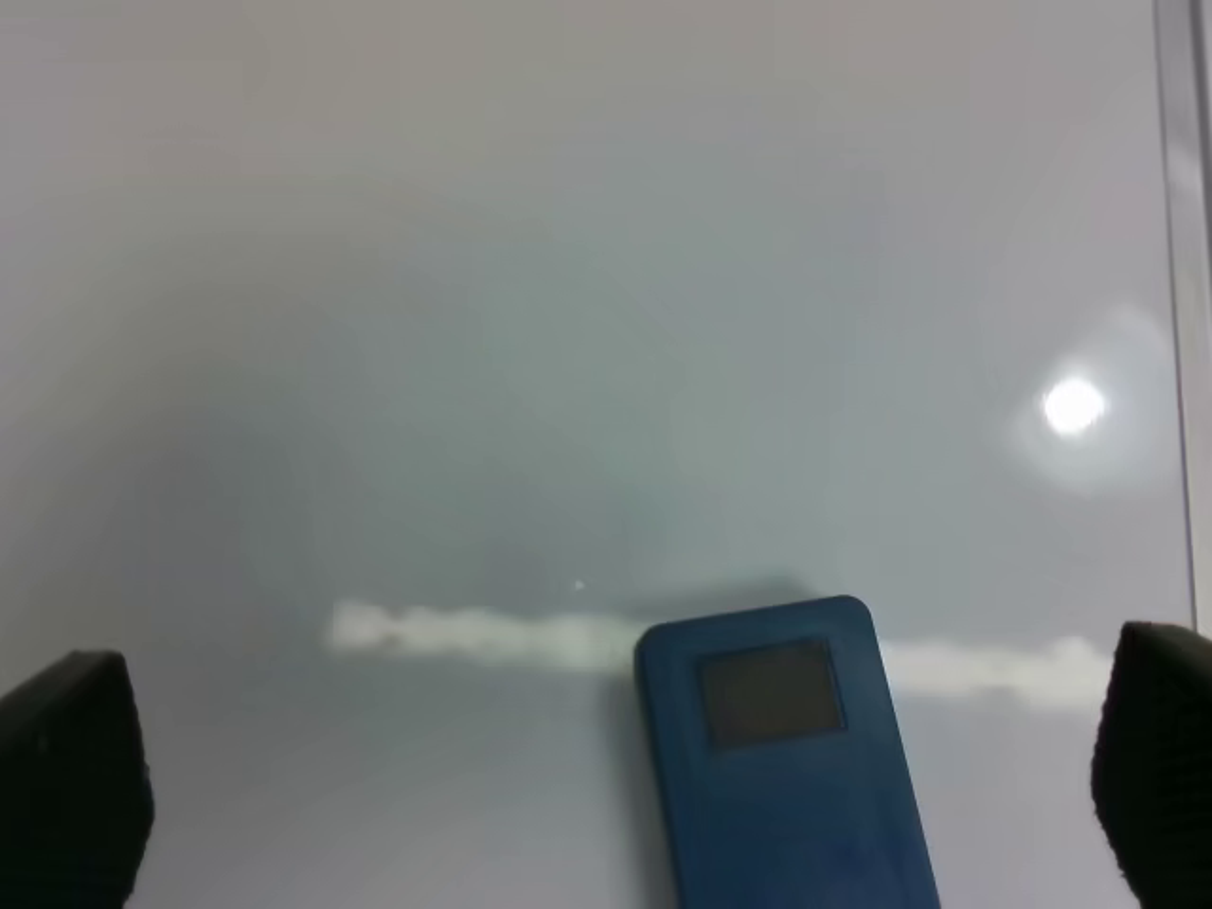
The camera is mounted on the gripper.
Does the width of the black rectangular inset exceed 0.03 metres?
No
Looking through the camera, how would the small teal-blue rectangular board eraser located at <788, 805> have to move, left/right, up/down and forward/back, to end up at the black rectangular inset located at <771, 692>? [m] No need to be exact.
left by 0.00, up by 0.02 and forward by 0.01
